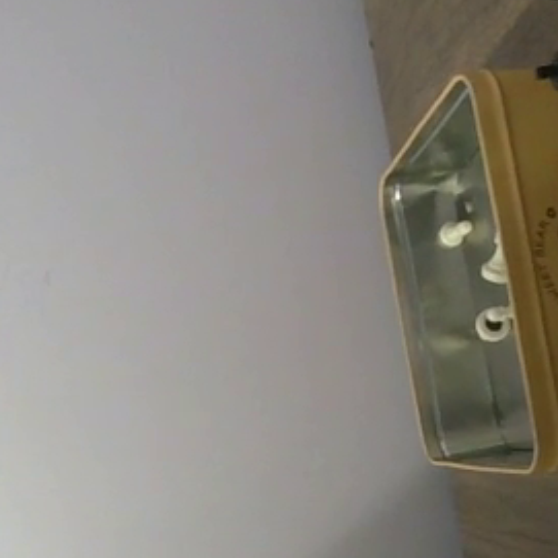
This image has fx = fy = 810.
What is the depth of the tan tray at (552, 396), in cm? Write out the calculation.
Real span: about 17.4 cm
Edges: (469, 73), (549, 470)
Span in the image = sqrt((549 - 469)^2 + (470 - 73)^2) = 405 px
Distance = focal length * real span / span in the image = 810 * 17.4 / 405 = 34.8 cm
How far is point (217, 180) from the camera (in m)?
0.708
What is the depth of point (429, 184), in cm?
51.3
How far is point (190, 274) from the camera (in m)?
0.699
